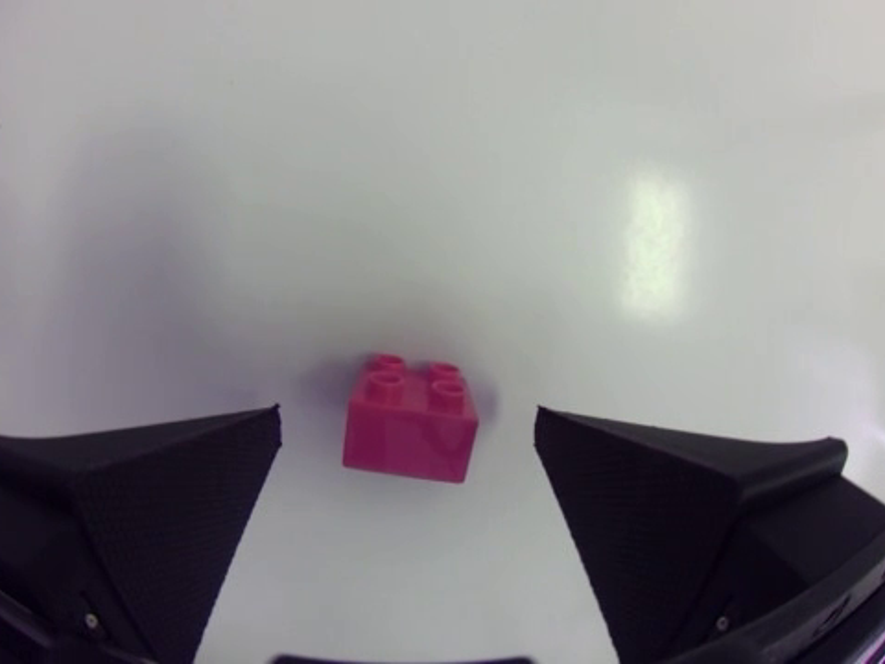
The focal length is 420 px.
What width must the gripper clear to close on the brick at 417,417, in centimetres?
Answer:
2.9 centimetres
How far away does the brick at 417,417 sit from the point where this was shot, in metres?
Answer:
0.092 metres
